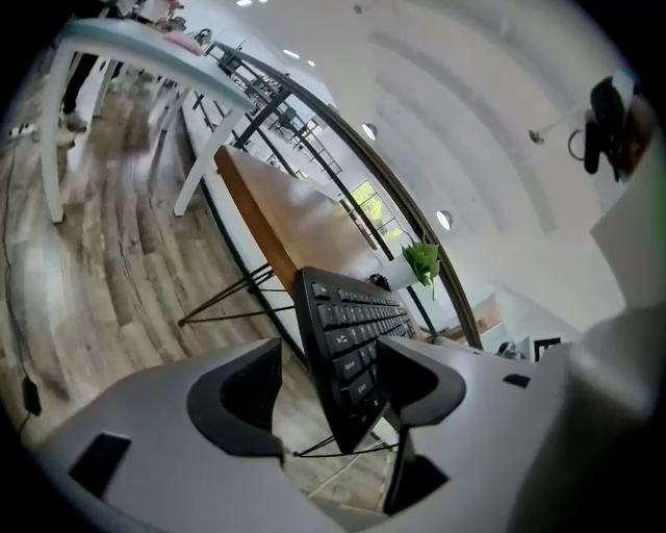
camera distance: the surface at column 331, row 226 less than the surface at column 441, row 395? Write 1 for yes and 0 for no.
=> 0
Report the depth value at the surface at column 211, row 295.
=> 705 millimetres
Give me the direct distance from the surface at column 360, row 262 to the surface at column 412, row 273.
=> 169 millimetres
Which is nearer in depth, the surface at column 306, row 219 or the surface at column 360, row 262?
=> the surface at column 306, row 219
